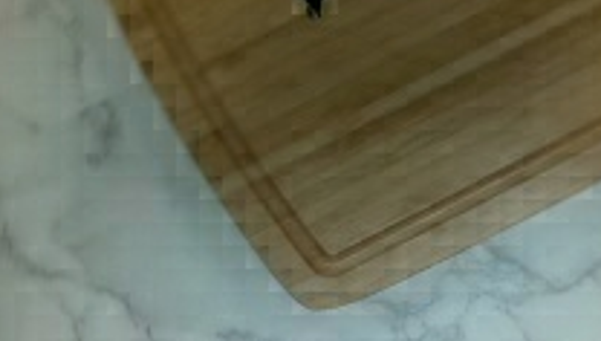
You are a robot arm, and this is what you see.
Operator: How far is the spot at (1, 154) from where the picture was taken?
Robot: approx. 440 mm
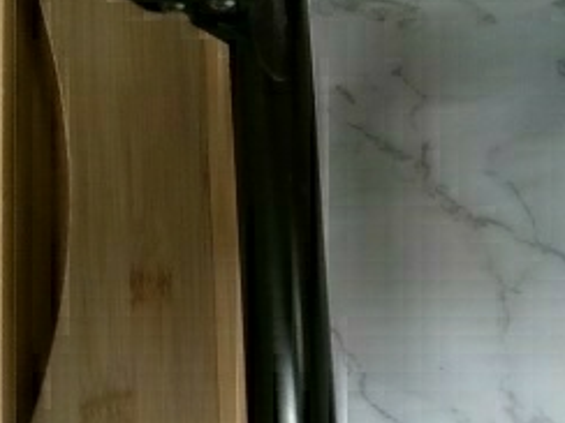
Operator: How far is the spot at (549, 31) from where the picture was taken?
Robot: approx. 243 mm
